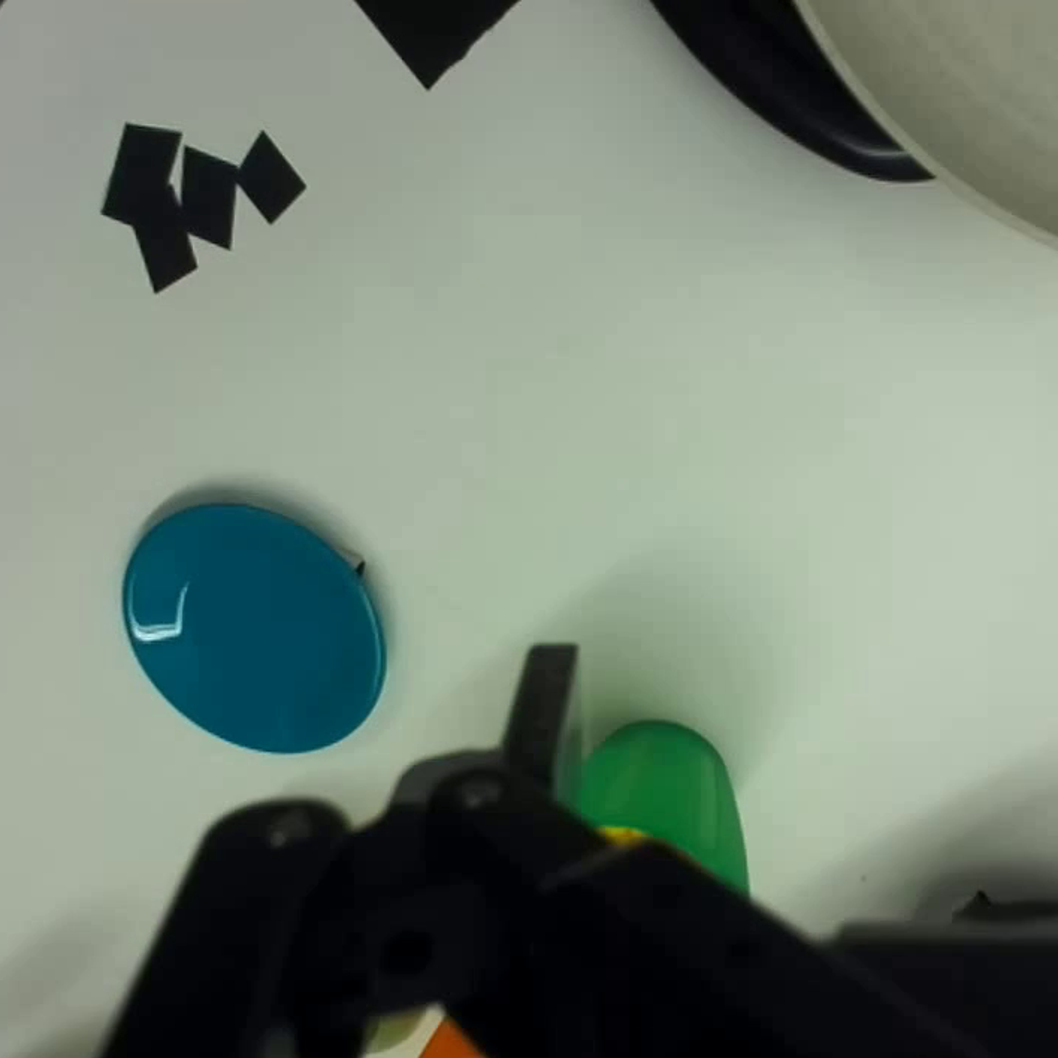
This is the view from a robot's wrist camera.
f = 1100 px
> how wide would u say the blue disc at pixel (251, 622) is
9.7 cm
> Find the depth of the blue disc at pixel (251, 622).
38.5 cm
